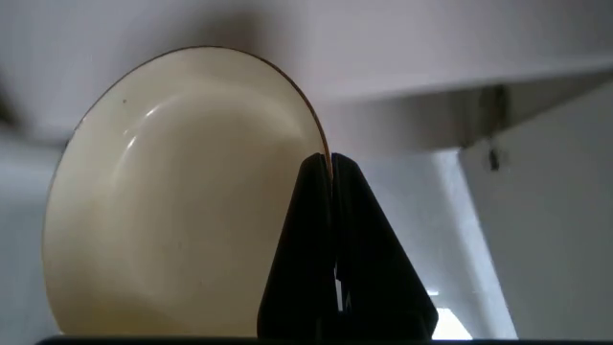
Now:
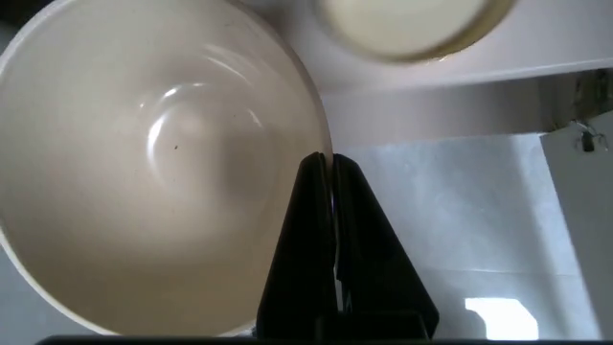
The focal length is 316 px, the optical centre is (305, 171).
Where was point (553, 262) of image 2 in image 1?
[479, 279]
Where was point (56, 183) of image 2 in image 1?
out of view
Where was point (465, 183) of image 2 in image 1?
[391, 203]
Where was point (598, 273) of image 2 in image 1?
[515, 293]
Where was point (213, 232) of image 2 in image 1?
out of view
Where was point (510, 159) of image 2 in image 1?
[434, 176]
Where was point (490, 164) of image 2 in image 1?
[415, 182]
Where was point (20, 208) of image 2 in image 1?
out of view
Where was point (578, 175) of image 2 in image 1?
[490, 193]
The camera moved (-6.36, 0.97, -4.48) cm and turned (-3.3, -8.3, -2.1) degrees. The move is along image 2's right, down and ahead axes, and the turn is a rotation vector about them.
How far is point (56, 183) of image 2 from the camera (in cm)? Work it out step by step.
Match in image 1: out of view, so can't triangulate
Depth by eye ≈ 14.8 cm
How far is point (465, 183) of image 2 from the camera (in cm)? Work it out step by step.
Match in image 1: (391, 203)
Lens distortion: small
With the camera's turn undone = (391, 203) rotated by (3.3, 8.3, 2.1) degrees = (441, 190)
Parallax in x = 441 − 465 = -24 px
Pixels from centre = 441 − 305 = 136 px
Depth = (focal length × move right − pixels from centre × move ahead) ÷ parallax = (316 × (-6.36) − 136 × (-4.48)) ÷ (-24) = (-2009.76 − (-609.28)) ÷ (-24) = -1400.48 ÷ (-24) = 58.4 cm
